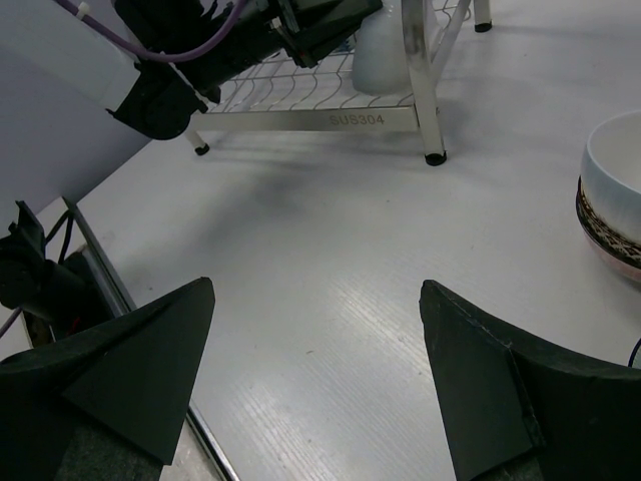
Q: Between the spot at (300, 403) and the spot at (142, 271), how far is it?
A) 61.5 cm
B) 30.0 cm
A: B) 30.0 cm
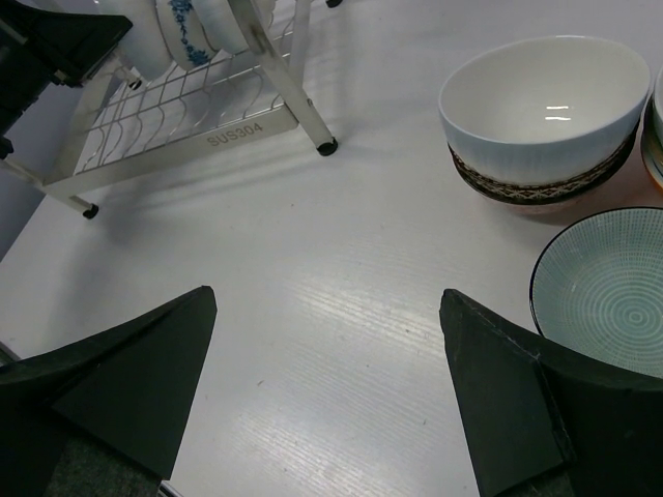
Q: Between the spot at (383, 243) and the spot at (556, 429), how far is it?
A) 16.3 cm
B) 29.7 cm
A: B) 29.7 cm
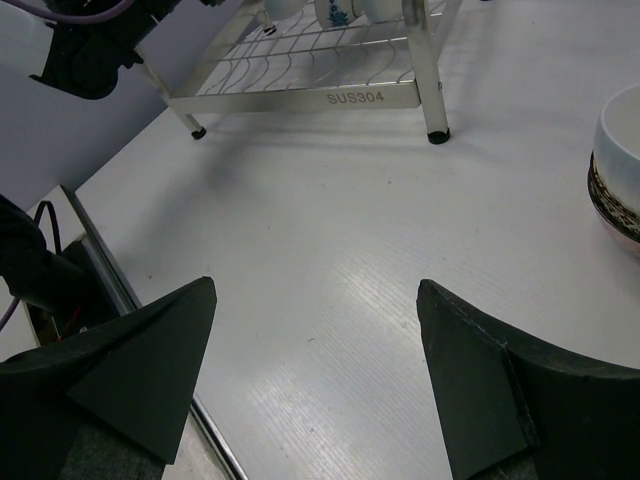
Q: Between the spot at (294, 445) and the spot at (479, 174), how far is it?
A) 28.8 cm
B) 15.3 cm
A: A) 28.8 cm
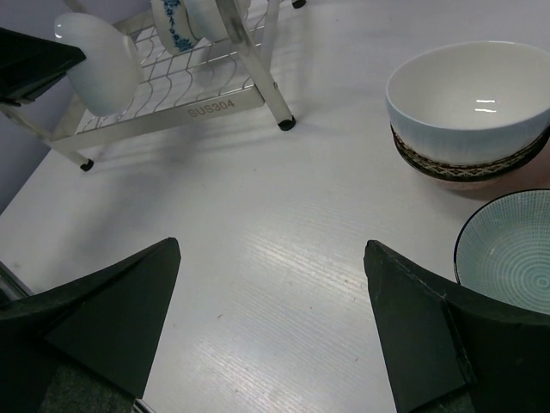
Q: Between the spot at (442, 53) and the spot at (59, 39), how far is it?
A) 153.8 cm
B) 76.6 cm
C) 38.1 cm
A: C) 38.1 cm
